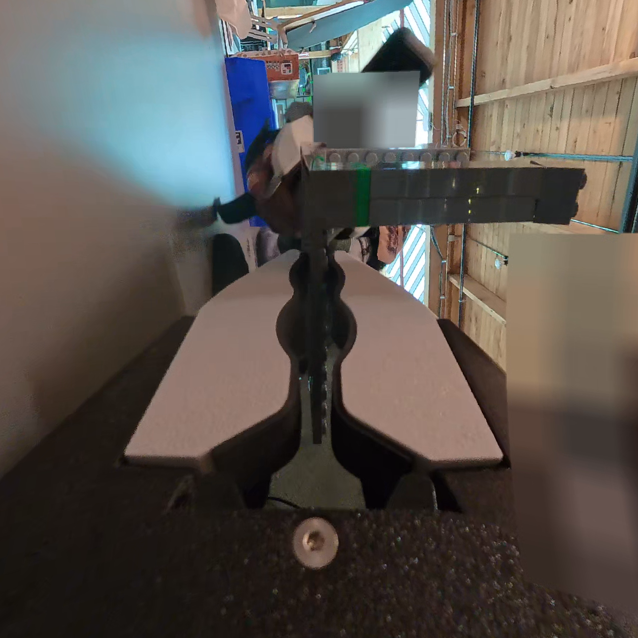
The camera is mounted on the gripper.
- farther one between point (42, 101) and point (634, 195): Point (634, 195).
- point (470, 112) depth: 440.9 cm.
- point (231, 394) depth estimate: 7.6 cm.
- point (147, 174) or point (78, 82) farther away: Point (147, 174).
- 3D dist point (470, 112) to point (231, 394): 538.2 cm.
